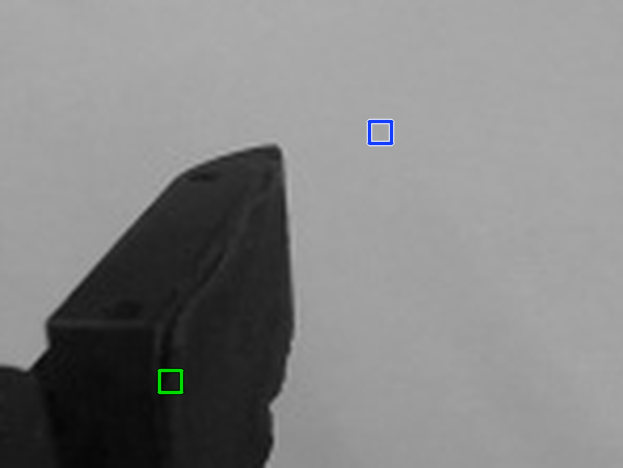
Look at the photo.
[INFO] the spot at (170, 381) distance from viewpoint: 0.071 m
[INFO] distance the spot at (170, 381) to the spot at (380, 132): 0.213 m
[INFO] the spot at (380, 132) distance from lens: 0.277 m
